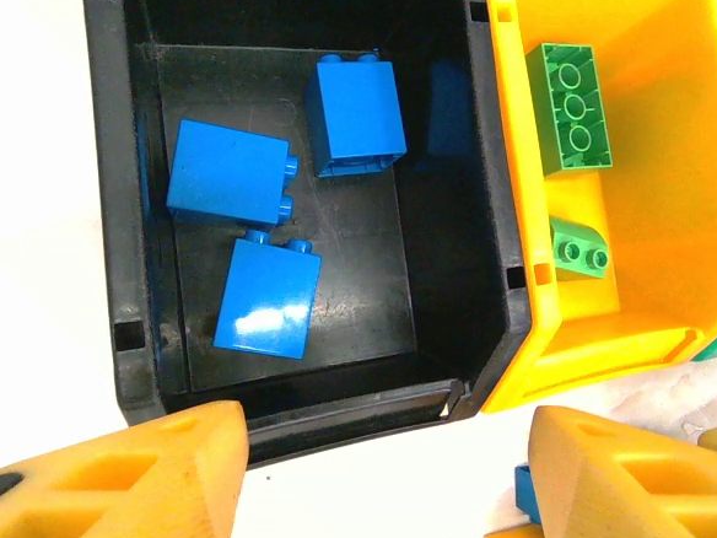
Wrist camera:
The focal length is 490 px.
Q: Is the x-value of the blue brick near (352, 112) larger than that of the green brick near (562, 73) in the image?
A: no
Q: Exchanging the green brick near (562, 73) with the blue brick near (352, 112), does the blue brick near (352, 112) travel toward the image's left or right side?
A: right
